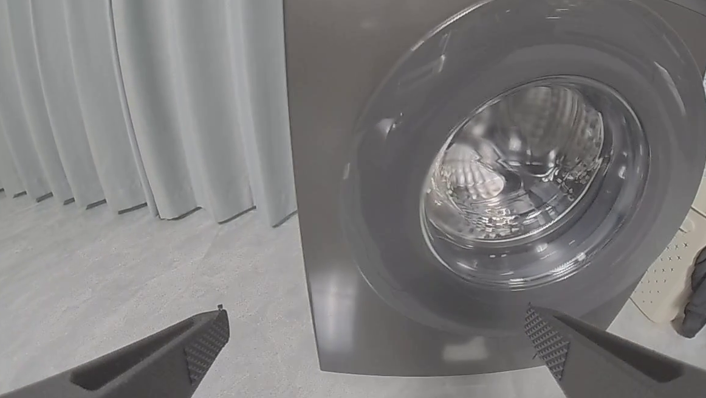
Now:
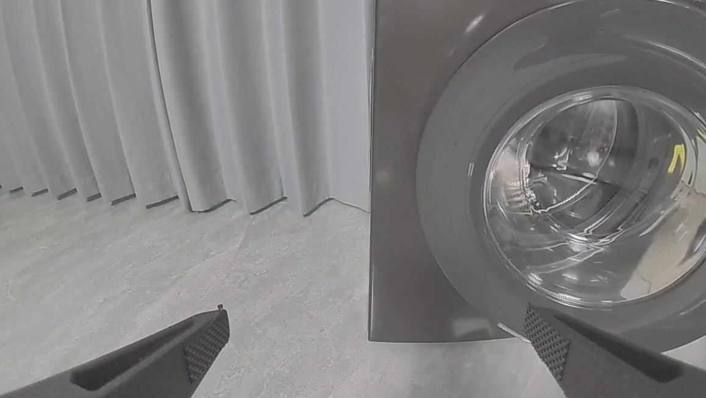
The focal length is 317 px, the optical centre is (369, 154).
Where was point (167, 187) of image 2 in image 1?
[137, 193]
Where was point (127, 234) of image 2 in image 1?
[96, 240]
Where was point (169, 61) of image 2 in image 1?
[133, 65]
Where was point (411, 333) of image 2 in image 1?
[365, 365]
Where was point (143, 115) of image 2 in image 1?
[112, 120]
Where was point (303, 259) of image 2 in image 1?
[265, 274]
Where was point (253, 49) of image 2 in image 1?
[217, 52]
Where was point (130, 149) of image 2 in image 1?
[100, 154]
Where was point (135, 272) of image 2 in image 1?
[99, 281]
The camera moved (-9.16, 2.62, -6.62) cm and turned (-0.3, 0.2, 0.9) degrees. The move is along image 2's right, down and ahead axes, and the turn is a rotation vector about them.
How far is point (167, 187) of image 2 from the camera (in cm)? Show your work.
Same point in image 1: (137, 193)
Lens distortion: too large to triangulate
Depth ~ 104.6 cm
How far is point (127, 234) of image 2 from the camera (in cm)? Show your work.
Same point in image 1: (96, 240)
Lens distortion: too large to triangulate
Depth ~ 90.9 cm
